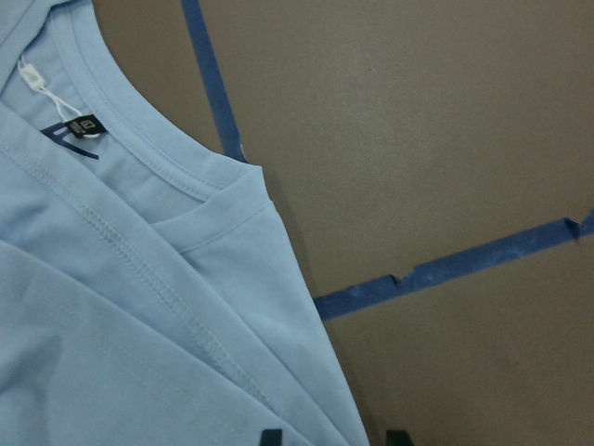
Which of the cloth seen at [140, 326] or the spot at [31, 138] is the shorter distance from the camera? The cloth seen at [140, 326] is the nearer one.
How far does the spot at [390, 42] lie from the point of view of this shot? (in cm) Roughly 22.6cm from the viewpoint.
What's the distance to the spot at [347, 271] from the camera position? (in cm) 18.2cm, roughly.
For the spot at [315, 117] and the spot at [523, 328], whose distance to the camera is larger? It's the spot at [315, 117].
